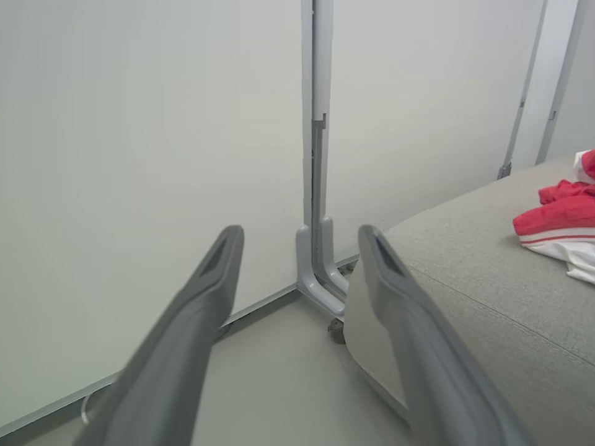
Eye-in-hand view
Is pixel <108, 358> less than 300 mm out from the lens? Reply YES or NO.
NO
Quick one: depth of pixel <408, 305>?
~71 mm
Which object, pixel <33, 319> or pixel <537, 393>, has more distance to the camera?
pixel <33, 319>
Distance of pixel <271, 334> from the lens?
~755 mm
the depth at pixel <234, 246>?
~96 mm
